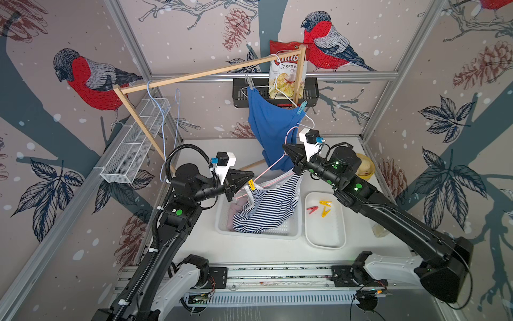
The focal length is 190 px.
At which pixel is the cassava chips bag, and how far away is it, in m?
(283, 72), 0.870 m
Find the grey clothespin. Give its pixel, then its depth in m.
(249, 79), 0.796 m
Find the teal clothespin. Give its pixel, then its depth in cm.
(301, 109), 71.7 cm
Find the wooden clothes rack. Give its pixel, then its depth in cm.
(119, 90), 53.1 cm
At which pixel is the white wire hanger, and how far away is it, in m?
(275, 86), 0.914 m
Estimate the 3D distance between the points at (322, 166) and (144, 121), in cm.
79.3
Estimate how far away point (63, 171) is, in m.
0.562
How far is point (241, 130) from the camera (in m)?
1.242
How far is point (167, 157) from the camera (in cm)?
45.1
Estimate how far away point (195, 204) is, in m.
0.520
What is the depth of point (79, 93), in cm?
61.3
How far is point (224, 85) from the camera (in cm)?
102.5
